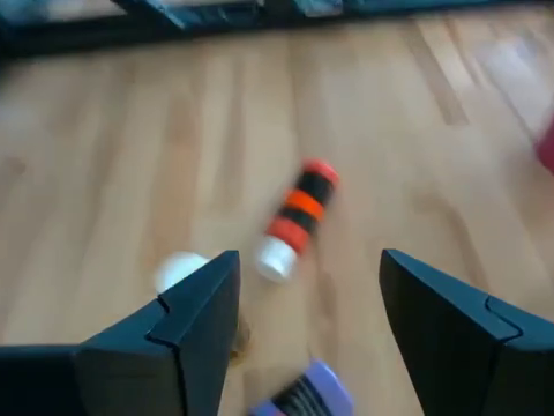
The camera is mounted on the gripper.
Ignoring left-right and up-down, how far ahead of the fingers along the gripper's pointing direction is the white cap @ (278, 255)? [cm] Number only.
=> 14.1
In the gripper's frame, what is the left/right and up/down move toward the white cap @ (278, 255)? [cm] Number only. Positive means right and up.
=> (-1.4, -7.1)
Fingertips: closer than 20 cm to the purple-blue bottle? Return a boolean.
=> true
